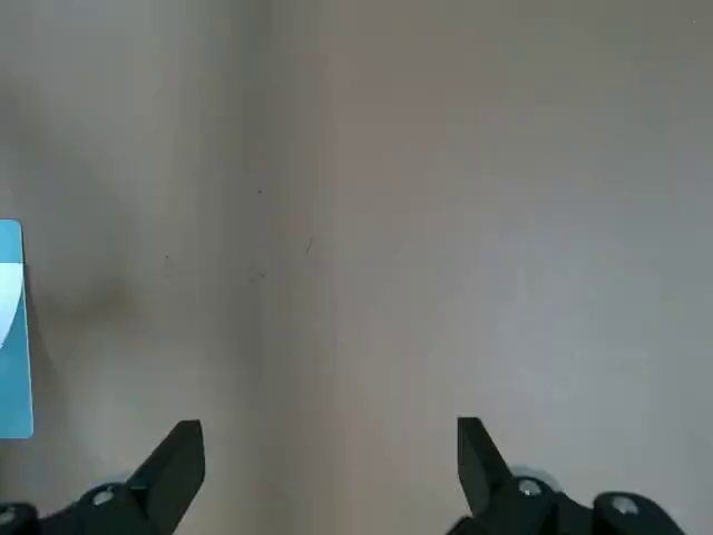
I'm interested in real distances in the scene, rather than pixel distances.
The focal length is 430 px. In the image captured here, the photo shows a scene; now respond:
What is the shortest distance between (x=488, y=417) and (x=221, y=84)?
583 millimetres

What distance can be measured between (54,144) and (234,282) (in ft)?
0.976

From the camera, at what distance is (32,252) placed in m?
0.581

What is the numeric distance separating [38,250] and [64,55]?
0.258m

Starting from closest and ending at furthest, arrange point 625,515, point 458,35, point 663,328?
point 625,515, point 458,35, point 663,328

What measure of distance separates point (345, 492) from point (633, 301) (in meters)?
0.488

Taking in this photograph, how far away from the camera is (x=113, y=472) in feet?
2.014

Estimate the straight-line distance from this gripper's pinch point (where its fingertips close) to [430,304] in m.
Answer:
0.452

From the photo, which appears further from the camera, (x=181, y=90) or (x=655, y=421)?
(x=655, y=421)

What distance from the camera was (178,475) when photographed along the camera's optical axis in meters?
0.122

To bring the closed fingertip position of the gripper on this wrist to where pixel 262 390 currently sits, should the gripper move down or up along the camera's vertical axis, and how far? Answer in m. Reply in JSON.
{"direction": "down", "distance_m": 0.116}

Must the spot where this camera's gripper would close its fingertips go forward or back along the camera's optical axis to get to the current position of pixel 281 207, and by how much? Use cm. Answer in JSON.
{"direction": "forward", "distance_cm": 42.4}

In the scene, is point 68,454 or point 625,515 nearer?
point 625,515

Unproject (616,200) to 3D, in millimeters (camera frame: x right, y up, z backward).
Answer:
(350, 94, -579)

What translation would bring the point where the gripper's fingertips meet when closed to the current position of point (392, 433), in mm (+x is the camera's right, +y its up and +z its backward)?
(58, -179, -459)

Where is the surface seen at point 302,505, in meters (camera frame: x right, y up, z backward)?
(-0.081, -0.343, -0.623)

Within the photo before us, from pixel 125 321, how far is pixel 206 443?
0.206 metres

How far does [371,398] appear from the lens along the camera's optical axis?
1.998 ft

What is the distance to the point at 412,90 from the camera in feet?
1.845

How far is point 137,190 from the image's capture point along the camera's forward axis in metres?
0.573

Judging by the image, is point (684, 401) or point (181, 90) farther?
point (684, 401)

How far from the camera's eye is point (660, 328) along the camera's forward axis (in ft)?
1.967

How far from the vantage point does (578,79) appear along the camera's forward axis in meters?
0.562

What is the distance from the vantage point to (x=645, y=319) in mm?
598

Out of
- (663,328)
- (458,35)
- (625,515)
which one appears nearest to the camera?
(625,515)

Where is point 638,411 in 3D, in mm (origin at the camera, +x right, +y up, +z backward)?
(402, -204, -612)

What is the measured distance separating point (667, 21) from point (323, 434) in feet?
2.349
